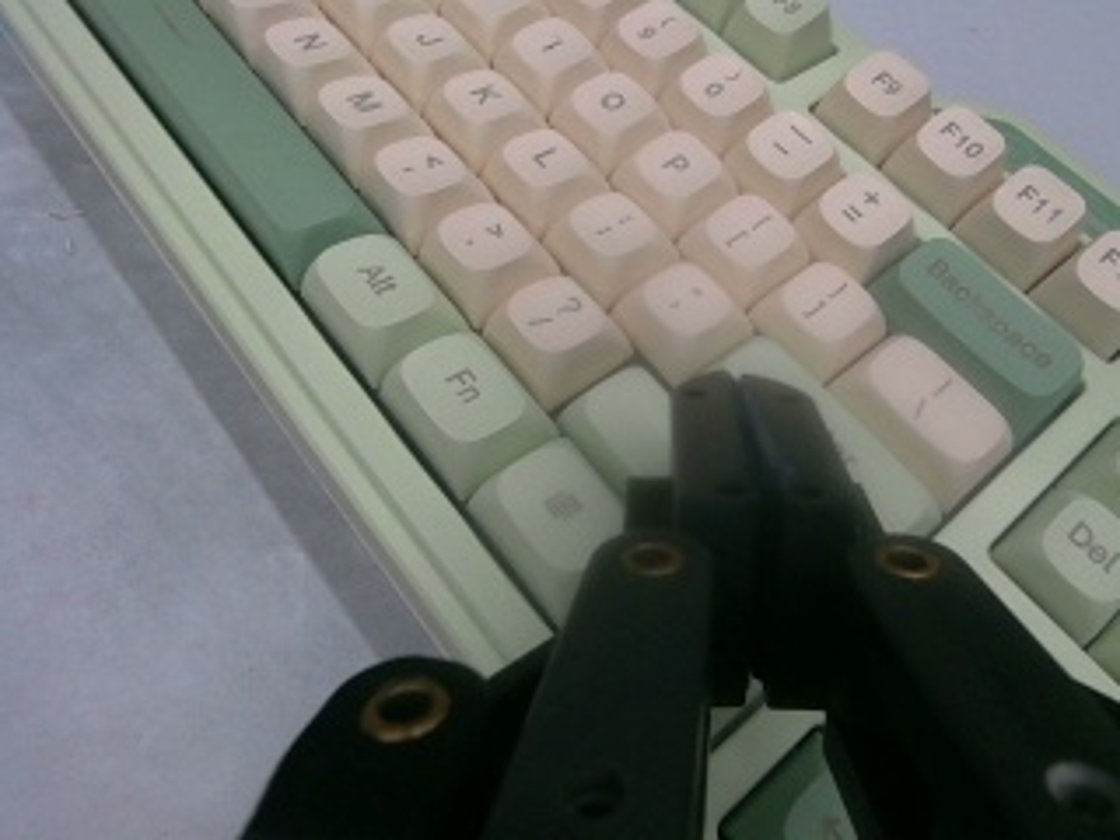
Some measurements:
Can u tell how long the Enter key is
around 3.5 cm

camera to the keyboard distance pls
around 13.4 cm

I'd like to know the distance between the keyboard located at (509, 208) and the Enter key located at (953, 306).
around 7.8 cm

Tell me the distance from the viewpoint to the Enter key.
around 12.7 cm

